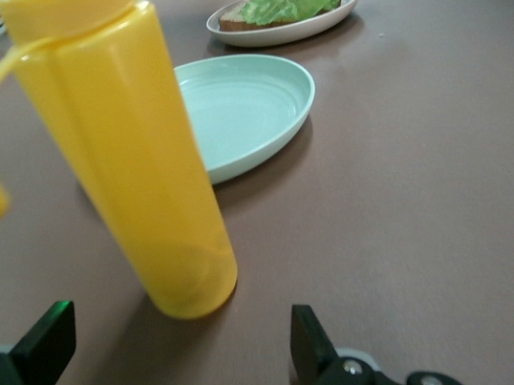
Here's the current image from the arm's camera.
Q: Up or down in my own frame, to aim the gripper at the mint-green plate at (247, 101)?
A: up
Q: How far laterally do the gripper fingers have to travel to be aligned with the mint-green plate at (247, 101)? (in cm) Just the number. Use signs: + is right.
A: 5
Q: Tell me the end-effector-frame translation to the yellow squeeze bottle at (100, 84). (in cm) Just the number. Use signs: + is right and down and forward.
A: -2, -9, -6
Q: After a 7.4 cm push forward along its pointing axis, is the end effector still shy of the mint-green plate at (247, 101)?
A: yes
